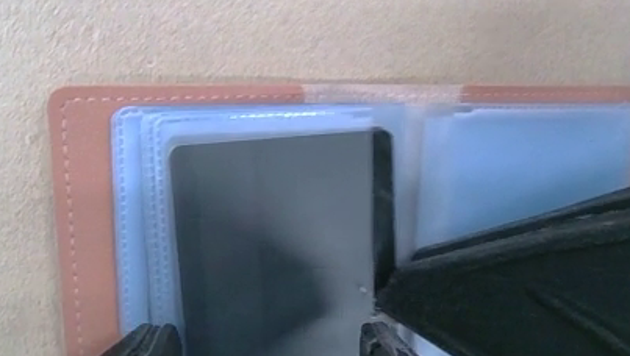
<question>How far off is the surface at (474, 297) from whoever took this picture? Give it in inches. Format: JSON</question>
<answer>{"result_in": 5.9}</answer>
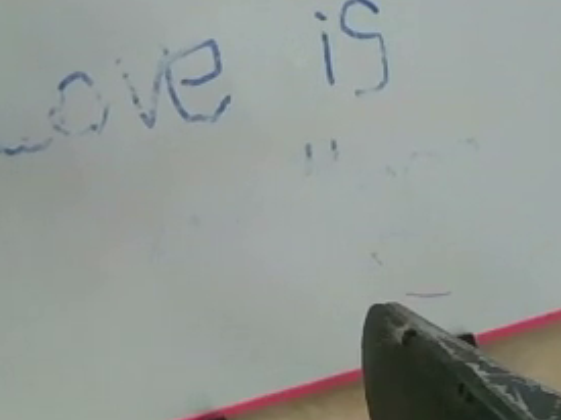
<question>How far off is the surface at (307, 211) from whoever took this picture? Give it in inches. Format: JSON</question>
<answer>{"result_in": 17.8}</answer>
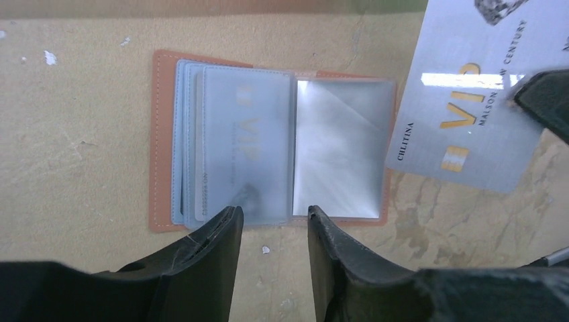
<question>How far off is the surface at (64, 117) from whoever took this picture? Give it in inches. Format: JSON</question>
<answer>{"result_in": 6.0}</answer>
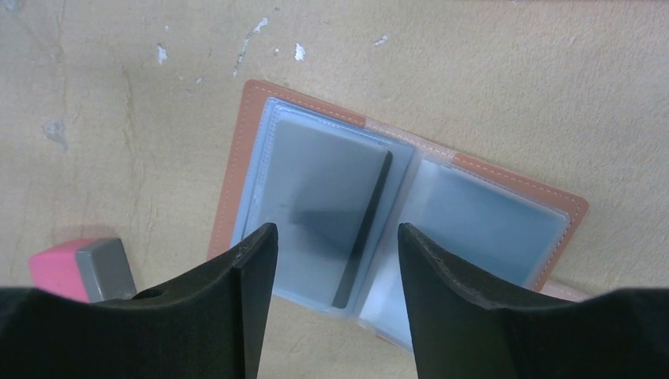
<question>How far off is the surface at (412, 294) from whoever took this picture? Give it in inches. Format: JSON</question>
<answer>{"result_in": 4.8}</answer>
